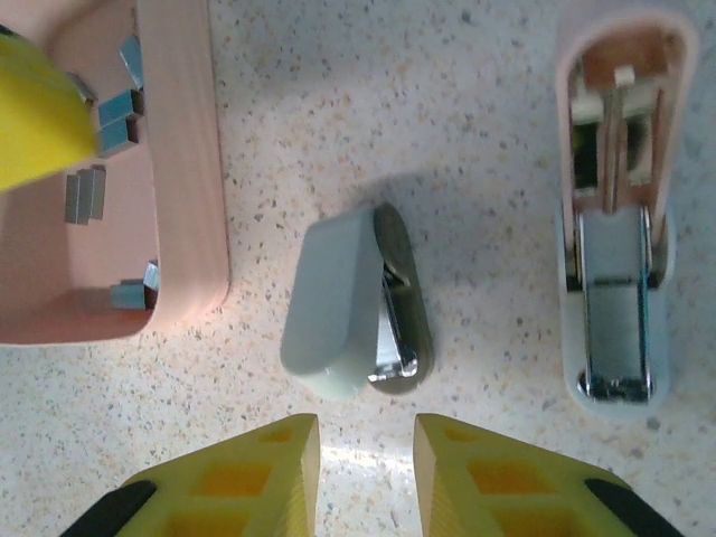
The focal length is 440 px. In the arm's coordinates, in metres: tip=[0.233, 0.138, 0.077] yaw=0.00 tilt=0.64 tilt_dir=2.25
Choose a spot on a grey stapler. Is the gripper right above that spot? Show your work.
Grey stapler: pixel (337, 298)
Spot straight below the gripper: (448, 374)
Offset right in the image ≈ -0.016 m
Offset up in the image ≈ 0.029 m
Image right, in the arm's axes = (cos(yaw), sin(yaw)) = (cos(0.00), sin(0.00)) = (1.000, 0.000)
Image up, in the arm's axes = (-sin(yaw), cos(yaw)) = (0.000, 1.000)
Move = offset right × image right + offset up × image up = -0.016 × (1.000, 0.000) + 0.029 × (0.000, 1.000) = (-0.016, 0.029) m
New position = tip + move = (0.233, 0.138) + (-0.016, 0.029) = (0.217, 0.167) m
Length of the move = √((-0.016)² + 0.029²) = 0.033 m
Lined up (within 0.02 m)? 0.033 ≥ 0.02, so no
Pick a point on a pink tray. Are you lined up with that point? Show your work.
Pink tray: pixel (185, 169)
Spot straight below the gripper: (448, 374)
Offset right in the image ≈ -0.095 m
Offset up in the image ≈ 0.079 m
Image right, in the arm's axes = (cos(yaw), sin(yaw)) = (cos(0.00), sin(0.00)) = (1.000, 0.000)
Image up, in the arm's axes = (-sin(yaw), cos(yaw)) = (0.000, 1.000)
Move = offset right × image right + offset up × image up = -0.095 × (1.000, 0.000) + 0.079 × (0.000, 1.000) = (-0.095, 0.079) m
New position = tip + move = (0.233, 0.138) + (-0.095, 0.079) = (0.138, 0.217) m
Length of the move = √((-0.095)² + 0.079²) = 0.124 m
Lined up (within 0.02 m)? 0.124 ≥ 0.02, so no
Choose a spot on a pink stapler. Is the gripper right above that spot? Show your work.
Pink stapler: pixel (616, 225)
Spot straight below the gripper: (448, 374)
Offset right in the image ≈ 0.051 m
Offset up in the image ≈ 0.047 m
Image right, in the arm's axes = (cos(yaw), sin(yaw)) = (cos(0.00), sin(0.00)) = (1.000, 0.000)
Image up, in the arm's axes = (-sin(yaw), cos(yaw)) = (0.000, 1.000)
Move = offset right × image right + offset up × image up = 0.051 × (1.000, 0.000) + 0.047 × (0.000, 1.000) = (0.051, 0.047) m
New position = tip + move = (0.233, 0.138) + (0.051, 0.047) = (0.284, 0.185) m
Length of the move = √(0.051² + 0.047²) = 0.069 m
Lined up (within 0.02 m)? 0.069 ≥ 0.02, so no
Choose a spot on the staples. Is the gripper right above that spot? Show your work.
Staples: pixel (116, 137)
Spot straight below the gripper: (448, 374)
Offset right in the image ≈ -0.163 m
Offset up in the image ≈ 0.108 m
Image right, in the arm's axes = (cos(yaw), sin(yaw)) = (cos(0.00), sin(0.00)) = (1.000, 0.000)
Image up, in the arm's axes = (-sin(yaw), cos(yaw)) = (0.000, 1.000)
Move = offset right × image right + offset up × image up = -0.163 × (1.000, 0.000) + 0.108 × (0.000, 1.000) = (-0.163, 0.108) m
New position = tip + move = (0.233, 0.138) + (-0.163, 0.108) = (0.070, 0.246) m
Length of the move = √((-0.163)² + 0.108²) = 0.196 m
Lined up (within 0.02 m)? 0.196 ≥ 0.02, so no
